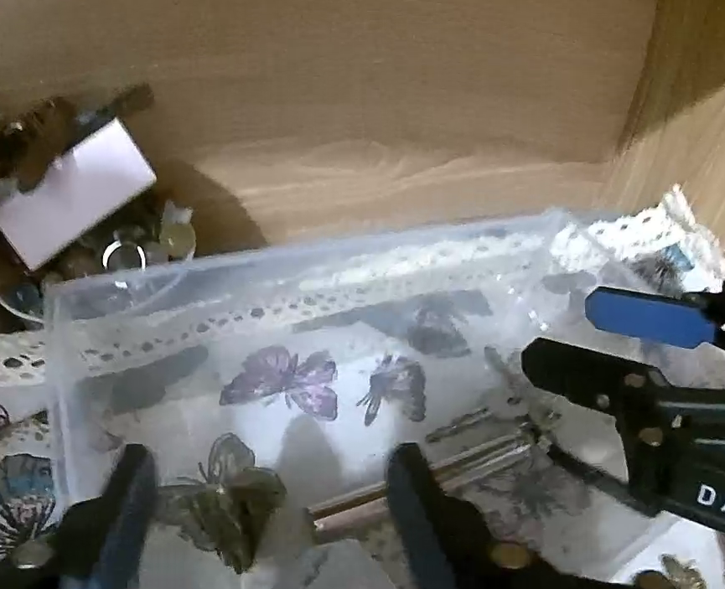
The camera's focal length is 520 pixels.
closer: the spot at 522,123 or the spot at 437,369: the spot at 437,369
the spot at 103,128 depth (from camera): 19 cm
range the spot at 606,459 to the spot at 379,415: 12 cm
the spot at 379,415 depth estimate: 24 cm
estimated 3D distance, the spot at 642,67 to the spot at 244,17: 37 cm
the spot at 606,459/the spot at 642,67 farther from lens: the spot at 642,67
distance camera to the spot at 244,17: 25 cm
